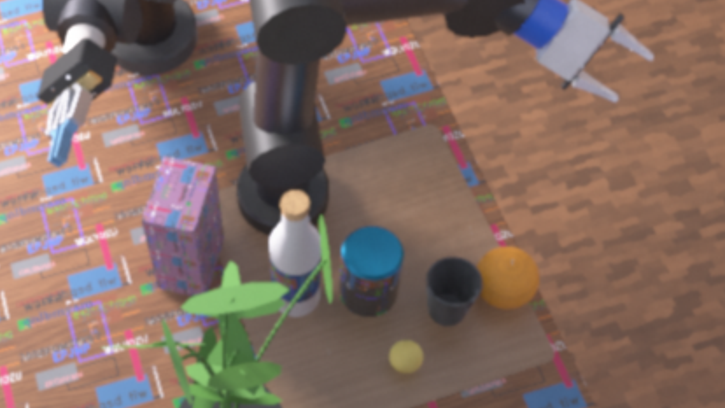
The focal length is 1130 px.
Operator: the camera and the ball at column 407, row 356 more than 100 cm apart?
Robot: Yes.
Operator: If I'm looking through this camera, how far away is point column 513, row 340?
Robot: 142 cm.
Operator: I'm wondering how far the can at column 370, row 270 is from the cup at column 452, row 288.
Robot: 14 cm.
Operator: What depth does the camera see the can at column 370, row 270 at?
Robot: 134 cm.
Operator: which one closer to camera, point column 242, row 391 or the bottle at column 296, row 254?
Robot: Point column 242, row 391.
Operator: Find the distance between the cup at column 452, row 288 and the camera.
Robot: 143 cm.
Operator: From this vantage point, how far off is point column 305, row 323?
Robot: 142 cm.
